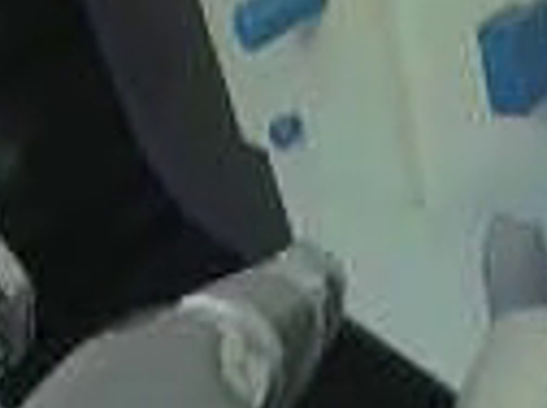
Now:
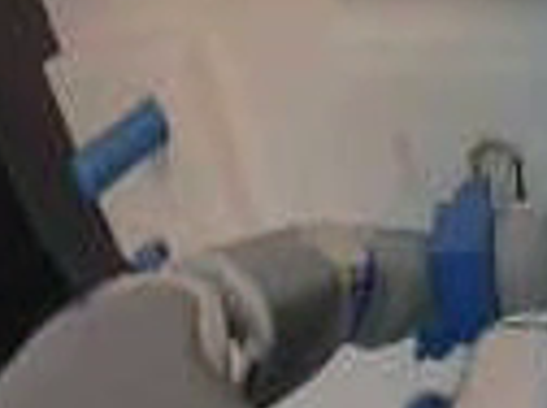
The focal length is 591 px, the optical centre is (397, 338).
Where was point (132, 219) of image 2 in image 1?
[266, 95]
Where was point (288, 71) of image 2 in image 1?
out of view
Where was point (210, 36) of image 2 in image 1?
out of view
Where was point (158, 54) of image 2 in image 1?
out of view
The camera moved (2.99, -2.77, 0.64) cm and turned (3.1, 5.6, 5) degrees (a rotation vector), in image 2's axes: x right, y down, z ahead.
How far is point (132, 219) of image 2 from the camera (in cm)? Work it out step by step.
Match in image 1: (266, 95)
Lens distortion: too large to triangulate
Estimated depth ≈ 27.1 cm
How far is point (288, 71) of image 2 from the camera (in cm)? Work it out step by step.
Match in image 1: out of view, so can't triangulate
Estimated depth ≈ 16.5 cm
